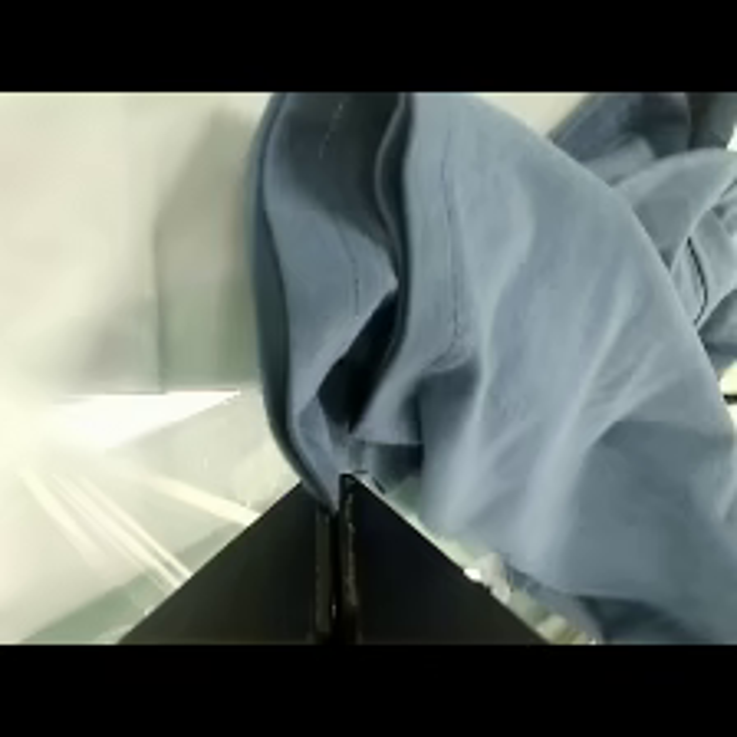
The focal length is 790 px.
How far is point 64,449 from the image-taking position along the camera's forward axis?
0.171 m

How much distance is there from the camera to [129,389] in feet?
0.582

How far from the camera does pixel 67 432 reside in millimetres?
170

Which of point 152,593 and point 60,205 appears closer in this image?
point 60,205

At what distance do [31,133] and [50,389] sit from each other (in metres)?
0.052

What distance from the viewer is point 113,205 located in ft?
0.505

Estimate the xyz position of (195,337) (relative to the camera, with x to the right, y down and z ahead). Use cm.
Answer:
(-3.5, -1.0, 18.5)

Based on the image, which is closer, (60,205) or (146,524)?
(60,205)

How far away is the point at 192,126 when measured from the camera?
159 millimetres

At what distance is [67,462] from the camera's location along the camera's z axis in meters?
0.173

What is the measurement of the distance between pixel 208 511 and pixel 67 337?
7.5 centimetres

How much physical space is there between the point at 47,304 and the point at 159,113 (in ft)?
0.140

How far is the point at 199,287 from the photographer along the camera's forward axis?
0.588ft

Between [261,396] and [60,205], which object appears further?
[261,396]

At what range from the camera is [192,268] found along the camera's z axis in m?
0.176

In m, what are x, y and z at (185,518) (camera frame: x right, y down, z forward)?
(-0.042, 0.037, 0.211)

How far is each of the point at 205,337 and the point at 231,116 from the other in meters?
0.051

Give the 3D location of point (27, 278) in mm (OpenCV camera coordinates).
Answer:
(-59, -19, 148)

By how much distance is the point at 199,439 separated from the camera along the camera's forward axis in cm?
20.1

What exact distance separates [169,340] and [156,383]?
0.011m

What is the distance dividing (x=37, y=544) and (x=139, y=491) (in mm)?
27
